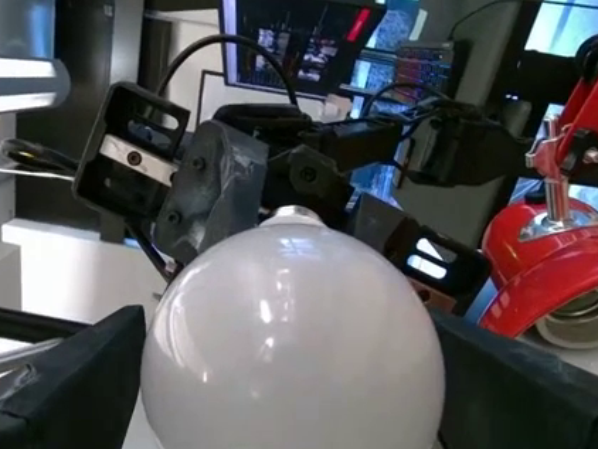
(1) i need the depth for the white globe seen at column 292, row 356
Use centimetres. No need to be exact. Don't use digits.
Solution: eight centimetres
